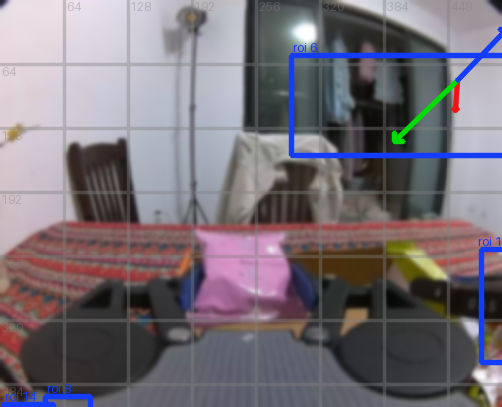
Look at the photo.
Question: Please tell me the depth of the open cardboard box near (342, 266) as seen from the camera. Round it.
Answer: Roughly 1 ft

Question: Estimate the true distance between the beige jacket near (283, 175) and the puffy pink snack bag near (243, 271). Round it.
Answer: Roughly 3 ft

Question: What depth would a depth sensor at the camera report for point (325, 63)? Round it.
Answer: Roughly 5 ft

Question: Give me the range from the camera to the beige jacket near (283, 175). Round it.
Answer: Roughly 3 ft

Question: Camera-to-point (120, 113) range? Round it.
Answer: Roughly 3 ft

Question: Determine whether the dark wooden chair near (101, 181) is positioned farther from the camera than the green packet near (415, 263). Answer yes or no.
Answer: Yes

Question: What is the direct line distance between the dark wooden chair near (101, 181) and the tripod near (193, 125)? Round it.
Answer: Roughly 3 ft

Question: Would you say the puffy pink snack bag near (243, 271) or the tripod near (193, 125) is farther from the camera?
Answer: The tripod

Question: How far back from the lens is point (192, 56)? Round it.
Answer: Roughly 5 ft

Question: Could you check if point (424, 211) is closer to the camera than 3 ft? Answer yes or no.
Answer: No

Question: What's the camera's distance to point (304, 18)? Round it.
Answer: Roughly 5 ft

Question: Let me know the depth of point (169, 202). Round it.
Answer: Roughly 5 ft

